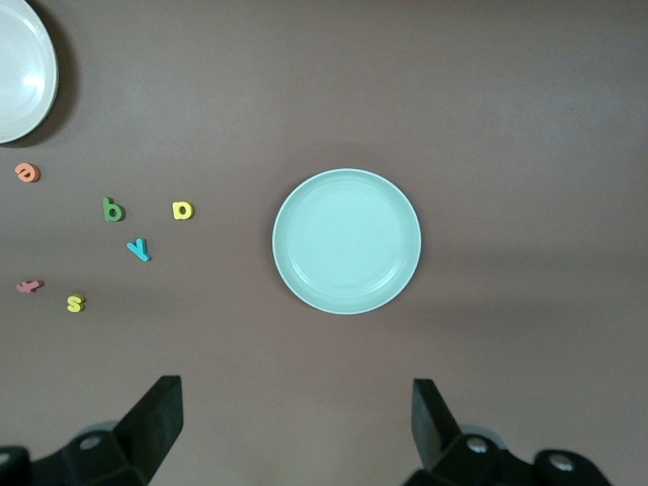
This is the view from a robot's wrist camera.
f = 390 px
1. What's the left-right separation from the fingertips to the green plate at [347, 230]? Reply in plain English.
Something like 4.4 centimeters to the right.
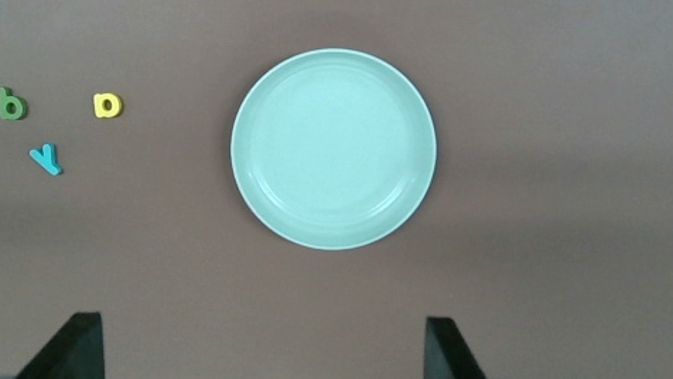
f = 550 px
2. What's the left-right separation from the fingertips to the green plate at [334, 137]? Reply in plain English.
Something like 4.4 centimeters to the right.
